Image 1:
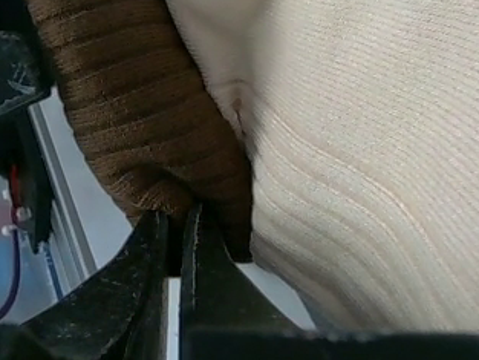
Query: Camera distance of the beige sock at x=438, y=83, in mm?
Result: 95 mm
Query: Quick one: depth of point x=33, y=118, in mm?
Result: 422 mm
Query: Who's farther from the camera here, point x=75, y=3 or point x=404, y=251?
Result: Point x=75, y=3
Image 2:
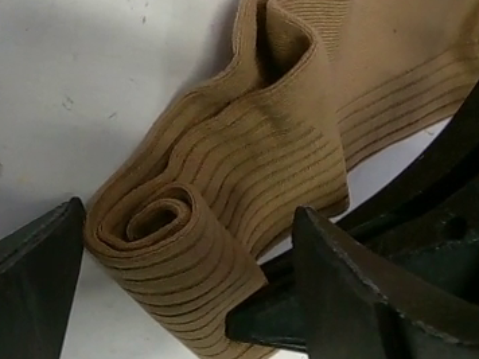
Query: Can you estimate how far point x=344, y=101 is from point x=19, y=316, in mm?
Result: 149 mm
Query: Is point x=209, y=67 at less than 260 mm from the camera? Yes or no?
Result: Yes
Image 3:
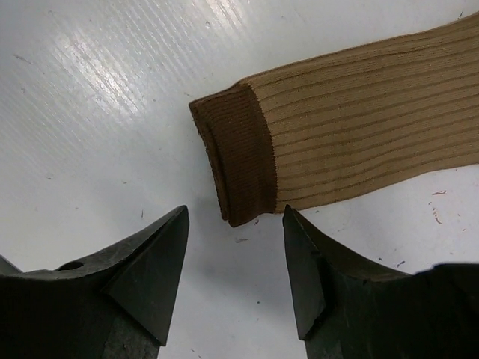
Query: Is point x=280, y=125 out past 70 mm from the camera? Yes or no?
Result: Yes
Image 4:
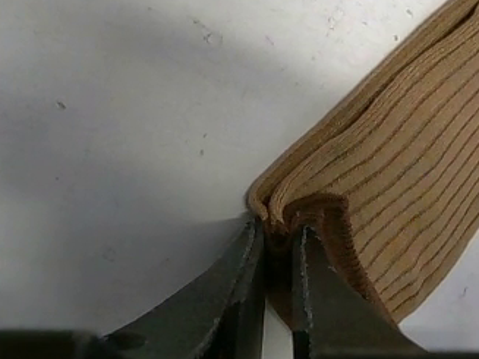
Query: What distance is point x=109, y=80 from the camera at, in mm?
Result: 123 mm
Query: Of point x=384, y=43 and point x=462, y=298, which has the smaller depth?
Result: Point x=384, y=43
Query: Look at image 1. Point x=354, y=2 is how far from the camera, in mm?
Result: 108 mm
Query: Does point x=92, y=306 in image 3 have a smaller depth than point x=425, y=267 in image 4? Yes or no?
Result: Yes
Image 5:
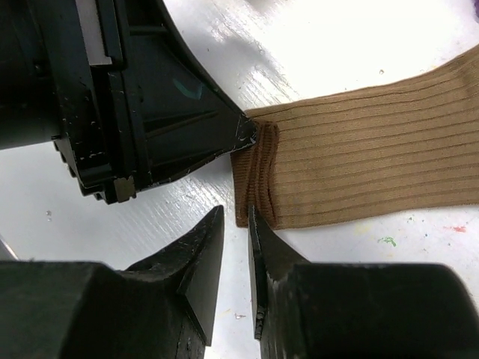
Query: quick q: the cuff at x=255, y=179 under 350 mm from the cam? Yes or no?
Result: Yes
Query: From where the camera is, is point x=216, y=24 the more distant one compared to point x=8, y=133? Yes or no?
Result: Yes
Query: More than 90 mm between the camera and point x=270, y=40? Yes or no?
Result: Yes
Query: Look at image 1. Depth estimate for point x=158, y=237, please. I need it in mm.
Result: 117 mm
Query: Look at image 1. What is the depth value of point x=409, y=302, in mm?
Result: 107 mm
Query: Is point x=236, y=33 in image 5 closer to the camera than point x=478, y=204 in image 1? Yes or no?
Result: No
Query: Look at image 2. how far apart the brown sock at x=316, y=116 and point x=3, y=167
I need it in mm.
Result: 106 mm
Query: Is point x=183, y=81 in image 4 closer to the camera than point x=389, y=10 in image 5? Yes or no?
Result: Yes
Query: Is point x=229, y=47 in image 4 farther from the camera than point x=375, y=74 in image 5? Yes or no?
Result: No
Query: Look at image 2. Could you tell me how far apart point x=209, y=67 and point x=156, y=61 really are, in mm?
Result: 20 mm
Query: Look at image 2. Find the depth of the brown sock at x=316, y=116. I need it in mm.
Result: 188 mm
